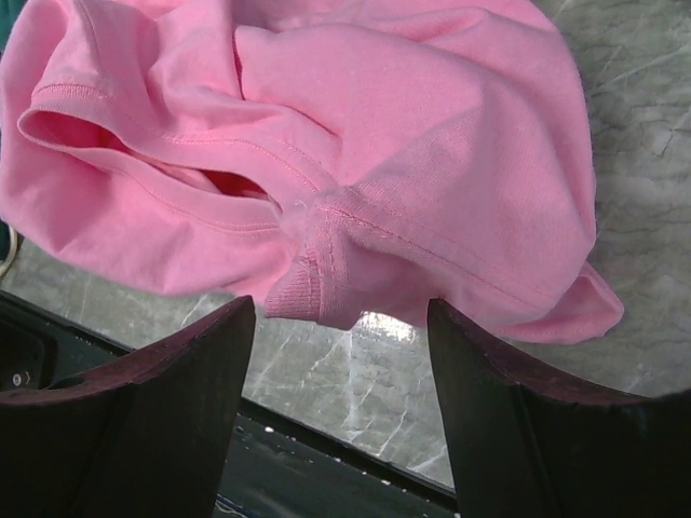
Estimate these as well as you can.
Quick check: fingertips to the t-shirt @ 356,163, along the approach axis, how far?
About 1.7 in.
